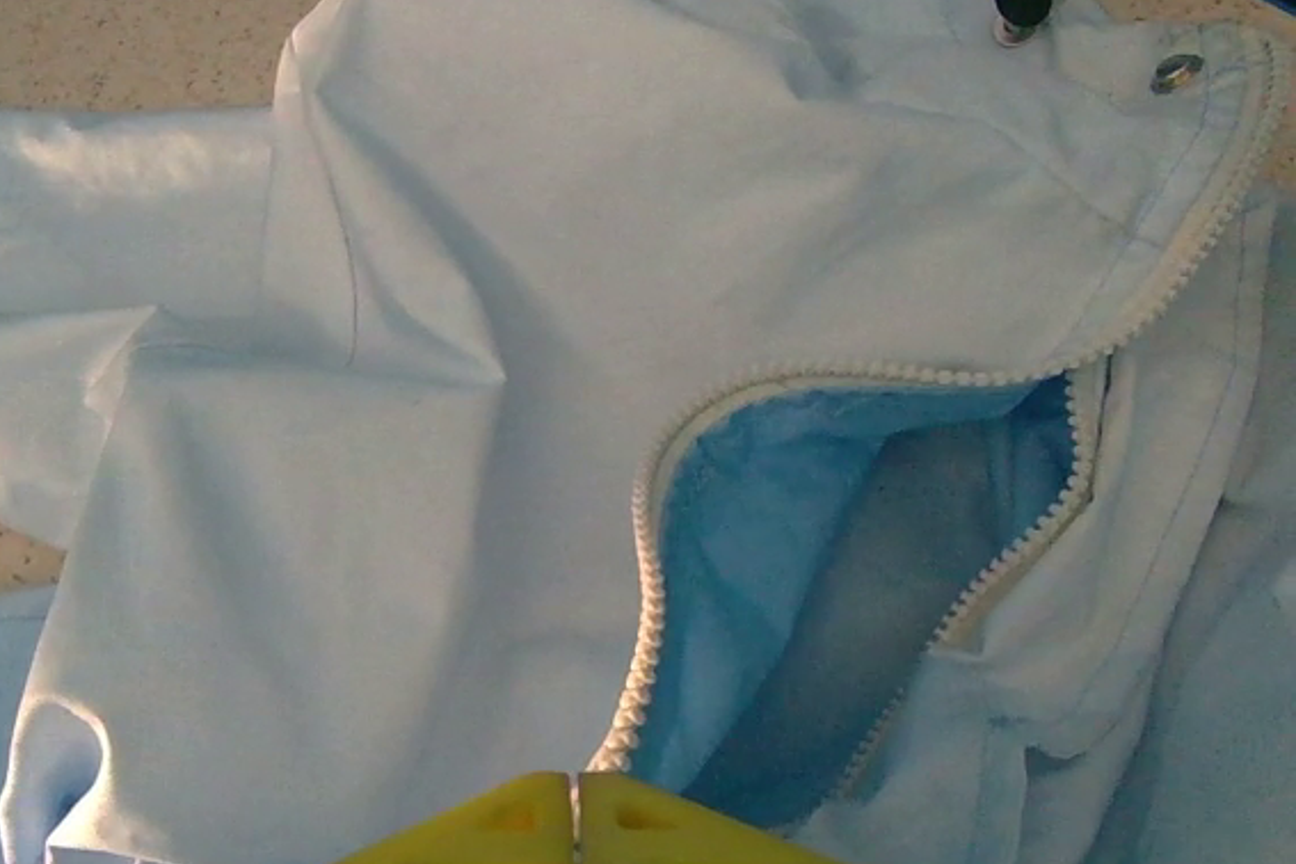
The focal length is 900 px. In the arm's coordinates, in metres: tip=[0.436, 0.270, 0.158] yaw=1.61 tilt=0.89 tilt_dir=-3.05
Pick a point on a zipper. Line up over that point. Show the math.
Zipper: pixel (1242, 174)
Where the gripper would land: (616, 857)
Gap right in the image ≈ 0.120 m
Gap up in the image ≈ 0.112 m
Image right, in the arm's axes = (cos(yaw), sin(yaw)) = (cos(1.61), sin(1.61)) = (-0.039, 0.999)
Image up, in the arm's axes = (-sin(yaw), cos(yaw)) = (-0.999, -0.039)
Move = gap right × image right + gap up × image up = 0.120 × (-0.039, 0.999) + 0.112 × (-0.999, -0.039) = (-0.117, 0.116) m
Goal = tip + move = (0.436, 0.270) + (-0.117, 0.116) = (0.319, 0.386) m
Distance to move = √((-0.117)² + 0.116²) = 0.165 m
Lined up already (within 0.02 m)? 0.165 ≥ 0.02, so no
